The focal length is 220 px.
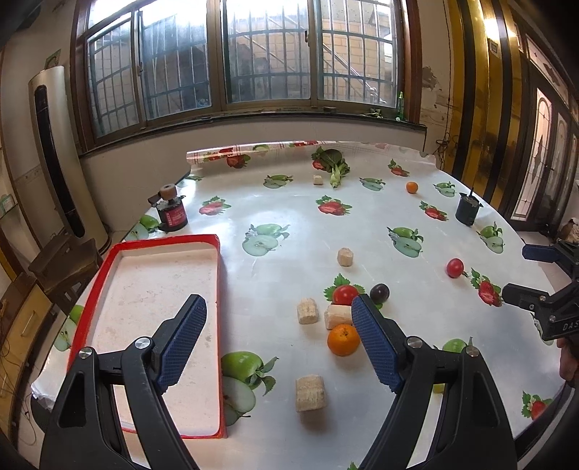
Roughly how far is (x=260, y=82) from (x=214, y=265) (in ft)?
4.798

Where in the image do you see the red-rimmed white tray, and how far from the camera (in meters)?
(163, 310), 0.266 meters

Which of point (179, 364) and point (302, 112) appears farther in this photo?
point (302, 112)

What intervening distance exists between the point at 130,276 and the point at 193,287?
0.405 feet

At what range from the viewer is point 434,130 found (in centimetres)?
114.0

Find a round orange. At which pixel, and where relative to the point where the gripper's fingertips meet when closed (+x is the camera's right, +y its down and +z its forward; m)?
[343, 339], offset (0.069, 0.071, 0.077)

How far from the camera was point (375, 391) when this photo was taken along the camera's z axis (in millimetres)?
177

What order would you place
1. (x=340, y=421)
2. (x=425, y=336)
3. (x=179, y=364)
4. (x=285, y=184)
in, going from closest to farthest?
(x=179, y=364) → (x=340, y=421) → (x=425, y=336) → (x=285, y=184)

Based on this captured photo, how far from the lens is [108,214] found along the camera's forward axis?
1.712 m

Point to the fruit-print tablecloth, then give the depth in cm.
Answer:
(415, 217), 43.8 cm

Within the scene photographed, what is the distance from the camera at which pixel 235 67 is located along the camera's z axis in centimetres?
119.9

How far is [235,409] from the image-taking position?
0.172 meters

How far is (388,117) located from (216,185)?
1284 millimetres

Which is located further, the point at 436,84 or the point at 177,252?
the point at 436,84

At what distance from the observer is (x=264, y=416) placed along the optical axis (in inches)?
6.55

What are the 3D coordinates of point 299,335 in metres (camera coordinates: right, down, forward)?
(0.025, 0.115, 0.244)

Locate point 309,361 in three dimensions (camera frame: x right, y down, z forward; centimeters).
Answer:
(3.4, 13.6, 21.6)

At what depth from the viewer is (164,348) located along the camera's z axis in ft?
0.227

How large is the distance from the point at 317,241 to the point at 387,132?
4.166 ft

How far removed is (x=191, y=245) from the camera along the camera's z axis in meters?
0.361
